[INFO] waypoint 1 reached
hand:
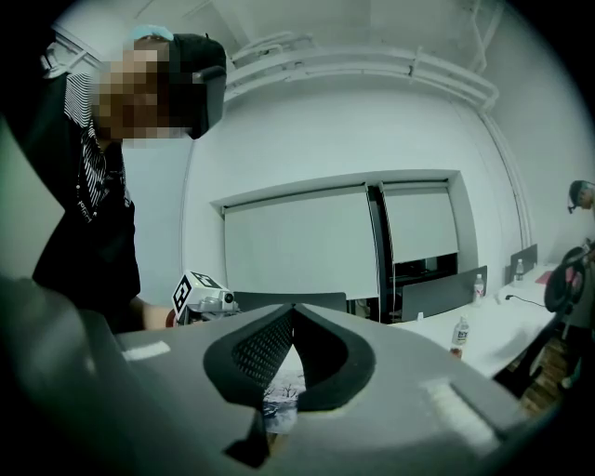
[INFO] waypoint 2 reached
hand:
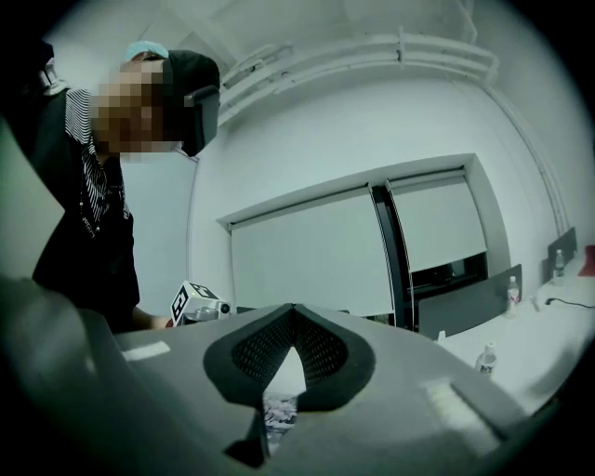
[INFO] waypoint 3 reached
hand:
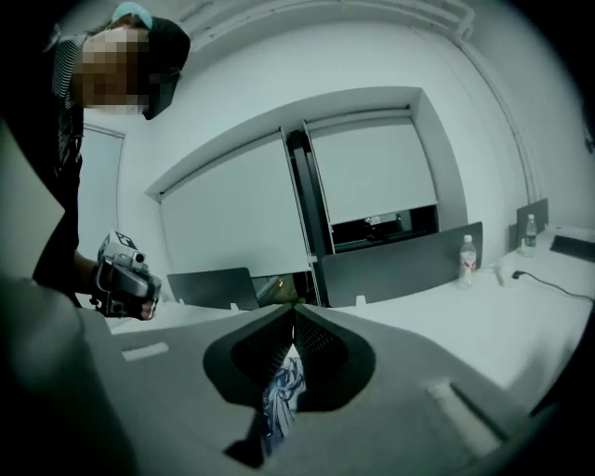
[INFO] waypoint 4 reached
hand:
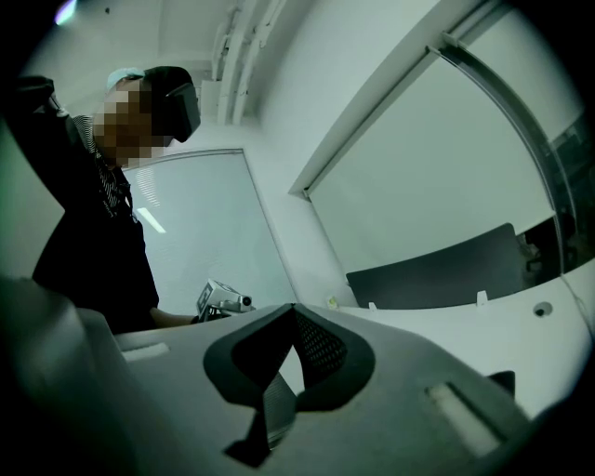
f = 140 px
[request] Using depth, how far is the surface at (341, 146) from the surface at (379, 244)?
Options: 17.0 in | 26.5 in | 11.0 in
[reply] 26.5 in
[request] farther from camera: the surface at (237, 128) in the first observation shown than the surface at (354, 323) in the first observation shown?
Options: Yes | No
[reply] Yes
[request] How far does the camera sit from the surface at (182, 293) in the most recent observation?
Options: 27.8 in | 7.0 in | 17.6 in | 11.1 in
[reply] 27.8 in
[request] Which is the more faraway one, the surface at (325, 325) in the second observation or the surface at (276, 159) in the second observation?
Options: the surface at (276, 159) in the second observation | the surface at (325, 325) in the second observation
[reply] the surface at (276, 159) in the second observation
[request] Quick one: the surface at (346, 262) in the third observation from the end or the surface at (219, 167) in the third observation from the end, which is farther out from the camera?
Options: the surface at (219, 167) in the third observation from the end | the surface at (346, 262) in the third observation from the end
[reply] the surface at (219, 167) in the third observation from the end
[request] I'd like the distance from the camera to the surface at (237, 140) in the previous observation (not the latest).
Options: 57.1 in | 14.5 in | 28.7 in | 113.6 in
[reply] 28.7 in
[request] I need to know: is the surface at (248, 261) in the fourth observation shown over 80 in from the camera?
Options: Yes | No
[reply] No
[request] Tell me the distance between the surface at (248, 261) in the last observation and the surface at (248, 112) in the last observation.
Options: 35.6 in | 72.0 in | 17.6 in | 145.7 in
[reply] 72.0 in
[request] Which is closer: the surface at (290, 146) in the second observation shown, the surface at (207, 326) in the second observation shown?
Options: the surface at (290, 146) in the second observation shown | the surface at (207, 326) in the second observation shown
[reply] the surface at (207, 326) in the second observation shown
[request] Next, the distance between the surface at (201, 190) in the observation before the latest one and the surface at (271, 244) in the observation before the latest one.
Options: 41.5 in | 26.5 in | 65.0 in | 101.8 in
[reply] 26.5 in
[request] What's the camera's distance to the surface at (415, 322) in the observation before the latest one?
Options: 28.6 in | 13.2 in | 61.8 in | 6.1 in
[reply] 13.2 in
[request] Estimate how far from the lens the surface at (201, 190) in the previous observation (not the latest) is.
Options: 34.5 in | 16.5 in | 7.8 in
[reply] 34.5 in
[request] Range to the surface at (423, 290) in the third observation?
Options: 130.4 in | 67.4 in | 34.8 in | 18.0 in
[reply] 18.0 in
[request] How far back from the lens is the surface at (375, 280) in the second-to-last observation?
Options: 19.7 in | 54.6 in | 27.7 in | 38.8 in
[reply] 19.7 in
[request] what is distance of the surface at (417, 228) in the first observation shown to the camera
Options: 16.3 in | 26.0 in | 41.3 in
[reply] 26.0 in
